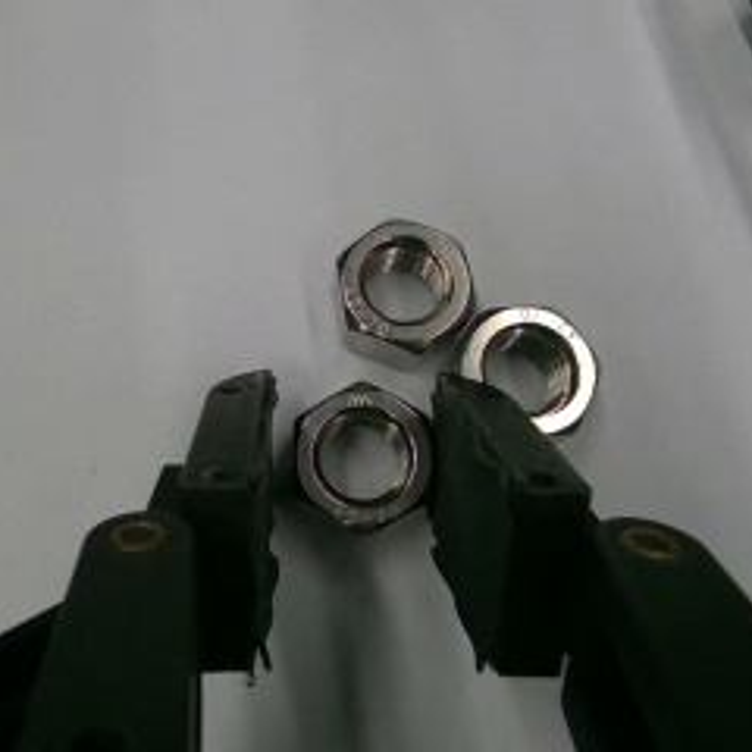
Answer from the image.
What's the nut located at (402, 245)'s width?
Something like 2.1 cm.
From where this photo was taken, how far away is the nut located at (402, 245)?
The nut located at (402, 245) sits about 11.3 cm away.
